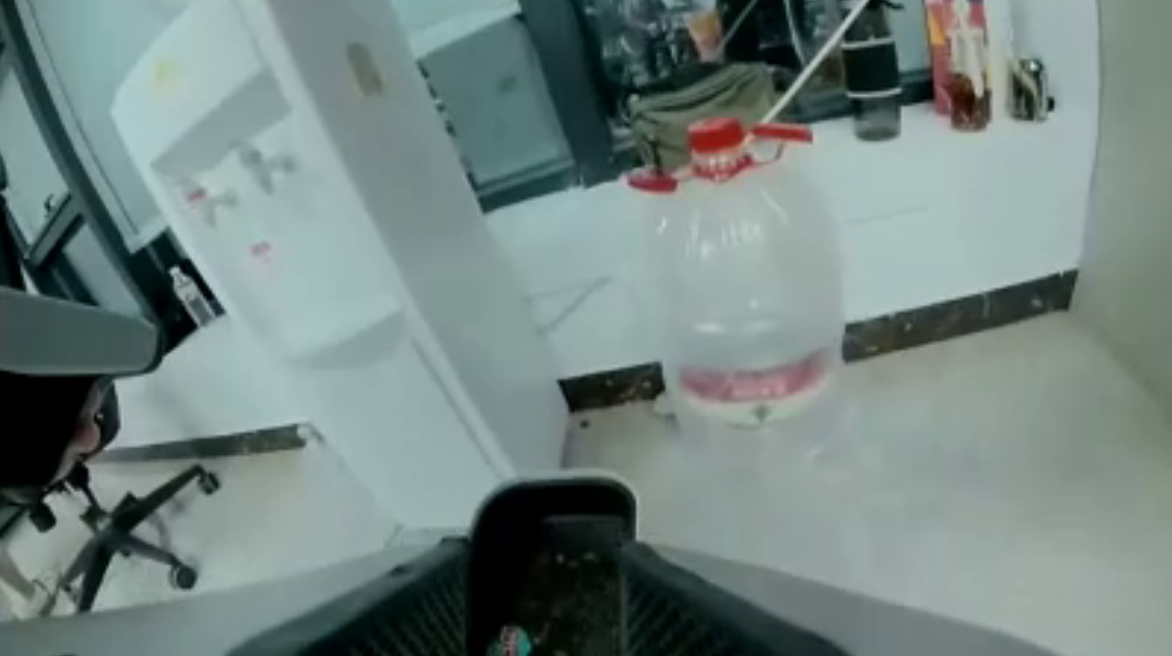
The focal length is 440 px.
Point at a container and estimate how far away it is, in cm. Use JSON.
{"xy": [740, 263], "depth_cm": 46.4}
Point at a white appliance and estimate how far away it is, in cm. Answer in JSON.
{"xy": [287, 142], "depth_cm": 41.8}
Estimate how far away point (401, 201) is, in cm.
49.4
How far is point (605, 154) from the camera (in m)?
0.889
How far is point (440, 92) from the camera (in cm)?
100.4
